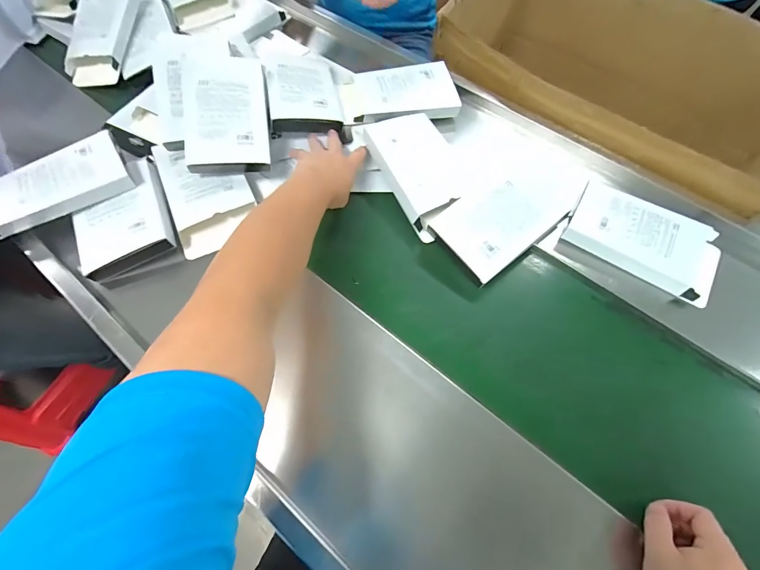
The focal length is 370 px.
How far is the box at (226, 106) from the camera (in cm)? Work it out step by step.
Edges: (225, 56), (225, 173)
Physical span ≈ 18.5 cm
Span in the image = 173 - 56 = 117 px
Depth = focal length × physical span / span in the image = 370 × 18.5 / 117 = 58.5 cm
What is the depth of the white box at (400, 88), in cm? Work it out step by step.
Edges: (341, 103), (456, 88)
Physical span ≈ 21.3 cm
Span in the image = √((456 - 341)² + (103 - 88)²) = 116 px
Depth = focal length × physical span / span in the image = 370 × 21.3 / 116 = 67.9 cm
